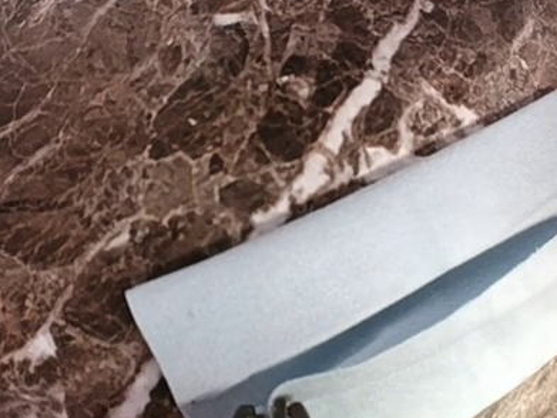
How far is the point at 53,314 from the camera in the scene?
0.104 m

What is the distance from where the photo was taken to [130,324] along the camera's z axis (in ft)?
0.350

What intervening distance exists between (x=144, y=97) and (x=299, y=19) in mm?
46

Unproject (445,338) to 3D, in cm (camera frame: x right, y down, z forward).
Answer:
(4.2, 3.3, 11.5)

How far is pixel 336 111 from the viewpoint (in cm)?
12.1

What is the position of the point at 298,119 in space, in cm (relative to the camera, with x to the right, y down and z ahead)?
(0.5, -2.2, 12.0)

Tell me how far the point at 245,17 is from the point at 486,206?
0.081 m

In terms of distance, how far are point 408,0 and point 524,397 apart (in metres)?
0.119

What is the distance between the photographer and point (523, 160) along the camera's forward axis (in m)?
0.126

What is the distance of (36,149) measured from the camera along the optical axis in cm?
10.8

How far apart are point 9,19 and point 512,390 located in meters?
0.170

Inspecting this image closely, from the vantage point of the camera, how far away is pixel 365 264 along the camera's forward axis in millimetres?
116

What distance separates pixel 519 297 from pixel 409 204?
0.133 feet

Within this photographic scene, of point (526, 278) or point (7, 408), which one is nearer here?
point (7, 408)

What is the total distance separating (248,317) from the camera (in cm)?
11.0

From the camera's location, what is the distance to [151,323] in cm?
10.6

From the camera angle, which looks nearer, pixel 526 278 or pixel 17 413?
pixel 17 413

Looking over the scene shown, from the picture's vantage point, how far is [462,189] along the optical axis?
0.122 metres

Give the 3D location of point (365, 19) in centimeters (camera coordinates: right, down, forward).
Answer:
(2.4, -5.2, 12.7)

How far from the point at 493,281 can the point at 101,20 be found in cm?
12.2
